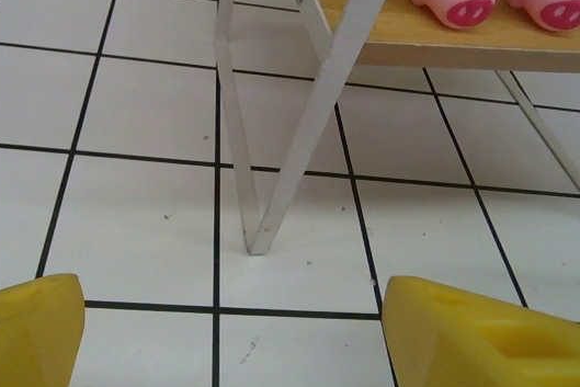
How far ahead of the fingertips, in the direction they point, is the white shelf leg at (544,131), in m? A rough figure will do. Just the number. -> 0.28
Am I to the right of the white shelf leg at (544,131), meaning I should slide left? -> nope
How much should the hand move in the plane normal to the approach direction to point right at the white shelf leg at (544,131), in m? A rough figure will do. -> right 0.28, down 0.09
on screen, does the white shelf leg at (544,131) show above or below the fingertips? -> above
